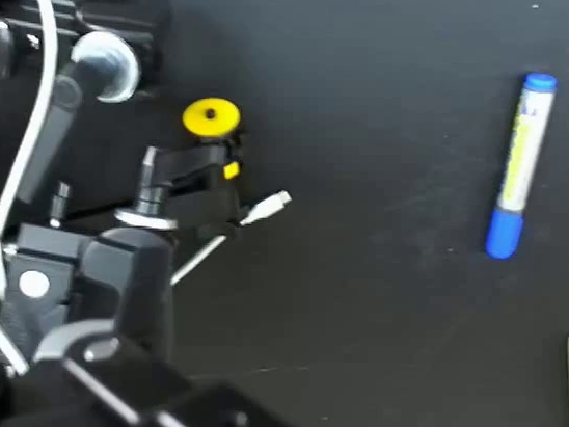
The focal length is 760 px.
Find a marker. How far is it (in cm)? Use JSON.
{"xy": [541, 85], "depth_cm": 46.5}
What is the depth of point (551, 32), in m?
0.466
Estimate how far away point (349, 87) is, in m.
0.492
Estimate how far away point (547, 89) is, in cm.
46.6
